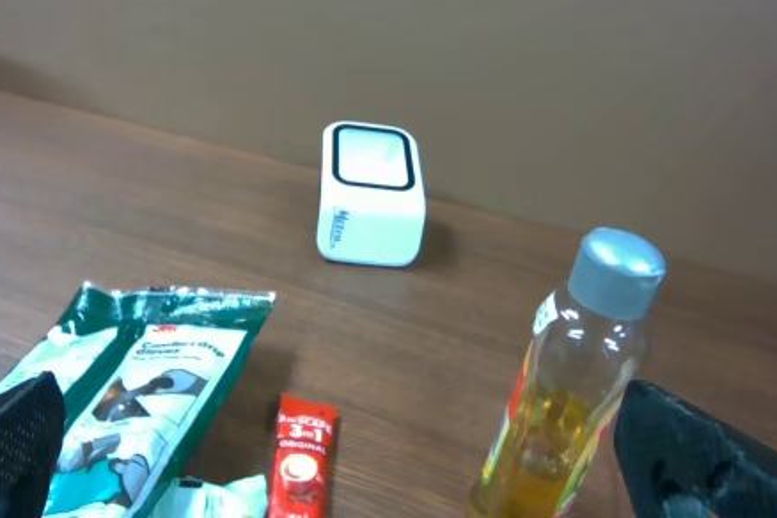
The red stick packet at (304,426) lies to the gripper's left.
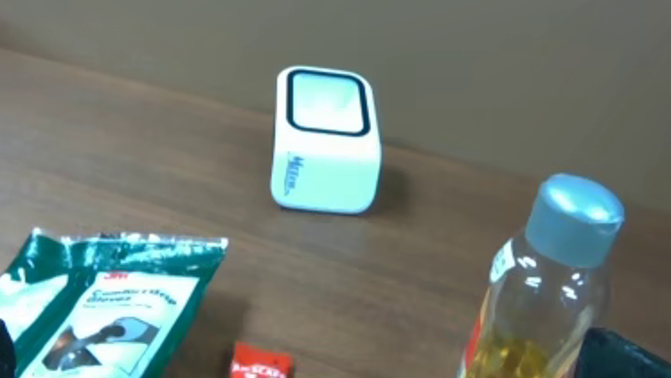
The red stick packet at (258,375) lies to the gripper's left.
